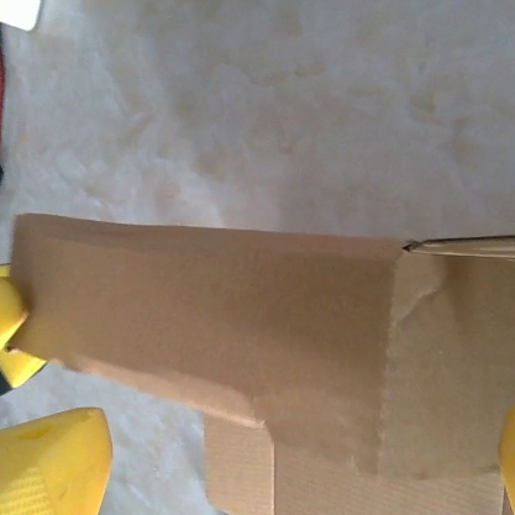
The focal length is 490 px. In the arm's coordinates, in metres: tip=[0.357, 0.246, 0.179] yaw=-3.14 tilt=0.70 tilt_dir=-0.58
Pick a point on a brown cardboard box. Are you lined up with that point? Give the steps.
Brown cardboard box: pixel (356, 369)
Where the gripper would land, going straight down: (337, 411)
Gap right in the picture ~ 0.003 m
Gap up in the picture ~ 0.009 m
Picture right, in the arm's axes = (cos(yaw), sin(yaw)) = (cos(-3.14), sin(-3.14)) = (-1.000, -0.002)
Picture up, in the arm's axes = (-sin(yaw), cos(yaw)) = (0.002, -1.000)
Move = gap right * picture right + gap up * picture up = 0.003 * (-1.000, -0.002) + 0.009 * (0.002, -1.000) = (-0.003, -0.009) m
Target = tip + move = (0.357, 0.246) + (-0.003, -0.009) = (0.354, 0.237) m
Distance to move = sqrt((-0.003)**2 + (-0.009)**2) = 0.009 m
Lined up (within 0.02 m)? 0.009 < 0.02, so yes
